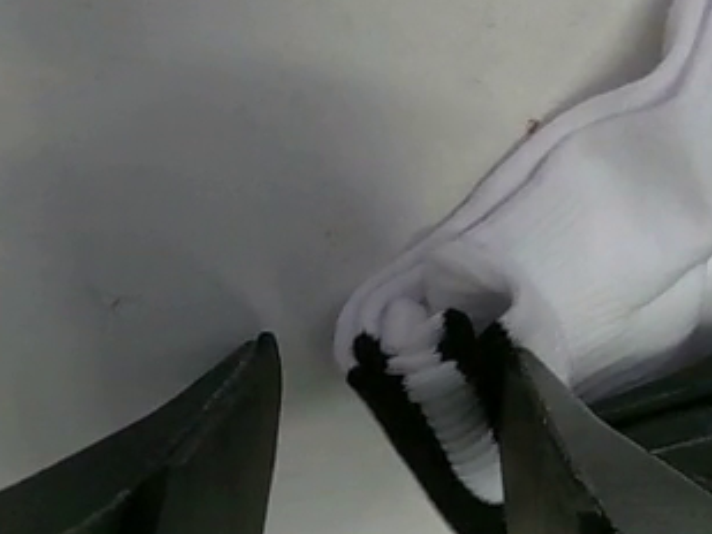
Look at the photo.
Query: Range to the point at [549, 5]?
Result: approximately 14.6 centimeters
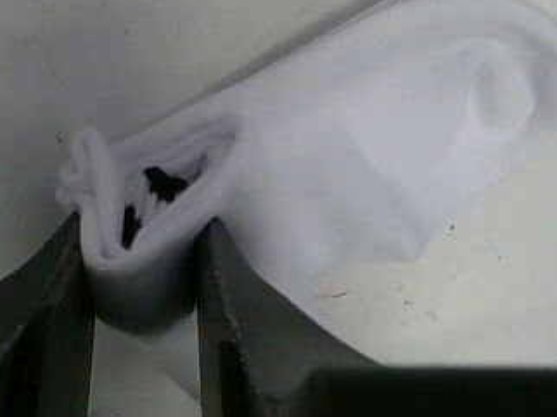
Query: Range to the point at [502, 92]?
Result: approximately 22.2 centimeters
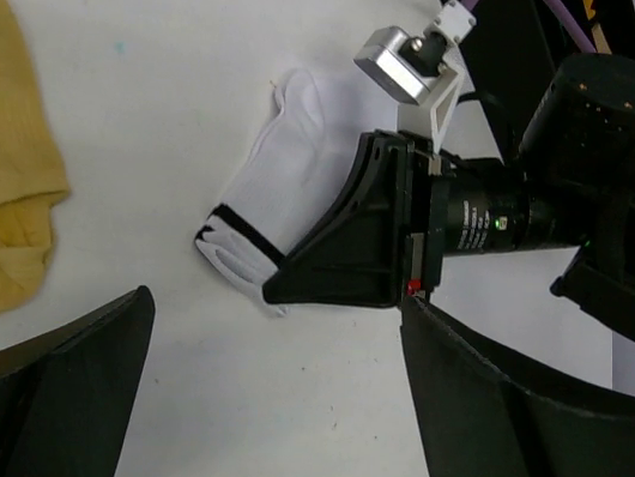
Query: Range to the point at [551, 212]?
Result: approximately 28.4 centimeters
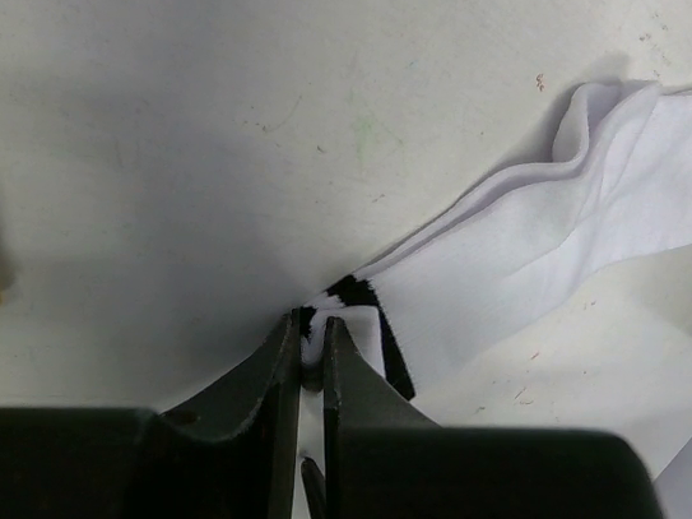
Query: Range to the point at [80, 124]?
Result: approximately 9.5 centimeters
